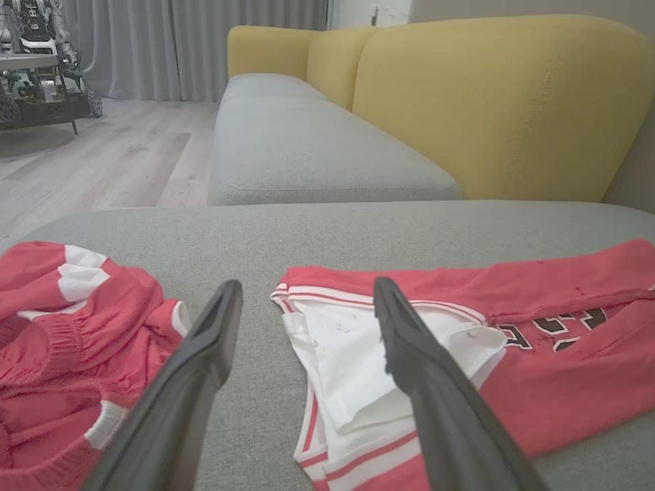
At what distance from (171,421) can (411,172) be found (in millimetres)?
745

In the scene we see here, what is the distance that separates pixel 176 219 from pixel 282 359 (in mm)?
265

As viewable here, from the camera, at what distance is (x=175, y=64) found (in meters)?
3.268

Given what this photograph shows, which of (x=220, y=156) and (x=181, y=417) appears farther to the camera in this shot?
(x=220, y=156)

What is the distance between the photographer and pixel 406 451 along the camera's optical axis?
0.601ft

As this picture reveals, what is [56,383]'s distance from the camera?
172 mm

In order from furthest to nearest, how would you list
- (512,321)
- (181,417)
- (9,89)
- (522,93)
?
(9,89), (522,93), (512,321), (181,417)

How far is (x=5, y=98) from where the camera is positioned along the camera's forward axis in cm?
209.7

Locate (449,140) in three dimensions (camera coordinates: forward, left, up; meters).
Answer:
(0.870, -0.307, 0.266)

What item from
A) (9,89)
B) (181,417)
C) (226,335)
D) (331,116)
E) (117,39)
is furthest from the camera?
(117,39)

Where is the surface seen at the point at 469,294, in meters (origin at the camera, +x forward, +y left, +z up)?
(0.283, -0.118, -0.041)

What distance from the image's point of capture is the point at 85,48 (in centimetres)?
302.7

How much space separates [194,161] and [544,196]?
1.616 metres

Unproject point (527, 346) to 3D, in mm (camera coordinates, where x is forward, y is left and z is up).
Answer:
(269, -159, -80)

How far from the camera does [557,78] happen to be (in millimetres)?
631

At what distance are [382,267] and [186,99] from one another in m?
3.801

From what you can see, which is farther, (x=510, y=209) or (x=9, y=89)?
(x=9, y=89)

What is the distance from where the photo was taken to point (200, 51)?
3.264m

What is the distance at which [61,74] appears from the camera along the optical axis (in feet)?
7.248

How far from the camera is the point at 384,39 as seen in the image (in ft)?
4.363

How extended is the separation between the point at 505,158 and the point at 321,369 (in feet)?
2.215

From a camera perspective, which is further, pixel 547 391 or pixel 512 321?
pixel 512 321

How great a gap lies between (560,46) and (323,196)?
50.4cm
